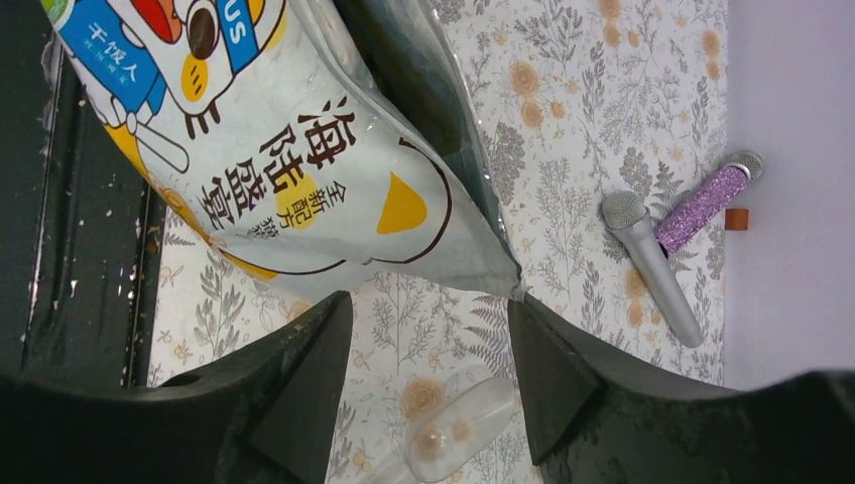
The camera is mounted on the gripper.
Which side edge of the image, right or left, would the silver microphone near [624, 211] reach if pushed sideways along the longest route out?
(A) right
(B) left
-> B
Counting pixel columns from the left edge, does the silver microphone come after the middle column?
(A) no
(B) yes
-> B
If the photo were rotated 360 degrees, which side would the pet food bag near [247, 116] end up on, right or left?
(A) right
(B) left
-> B
